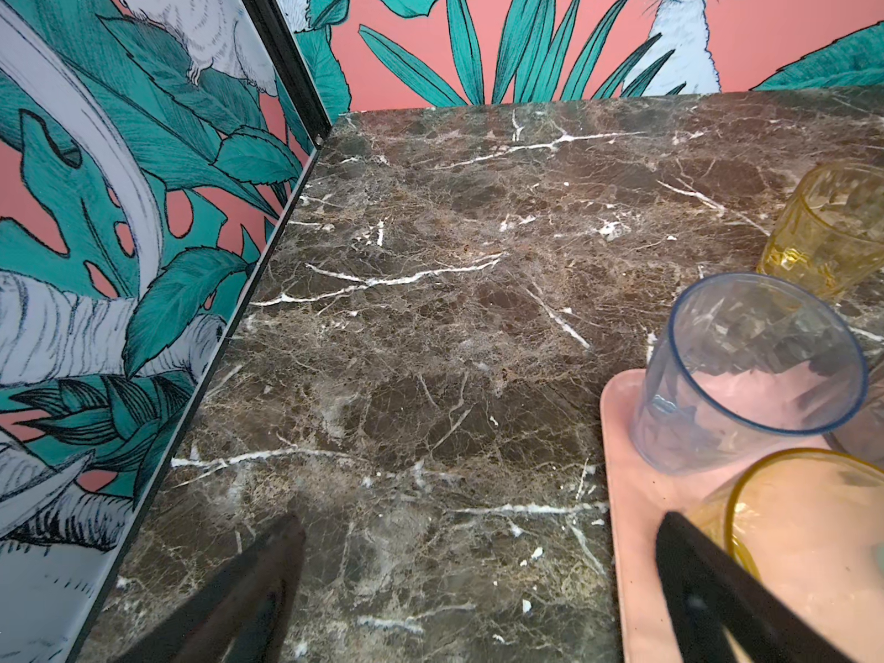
How far does the hand need to go straight ahead to be even with the short yellow faceted tumbler at column 842, row 236 (centimetres)? Format: JSON -> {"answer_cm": 20.7}
To get the tool pointing straight at the short yellow faceted tumbler at column 842, row 236, which way do I go and by how much (centimetres)? Format: JSON Count right and down as positive. -> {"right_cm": 27.4, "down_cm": -1.6}
Straight-line distance, gripper fingertips to the pink tray at column 654, row 487 (centimetres)? Format: JSON -> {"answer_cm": 23.7}
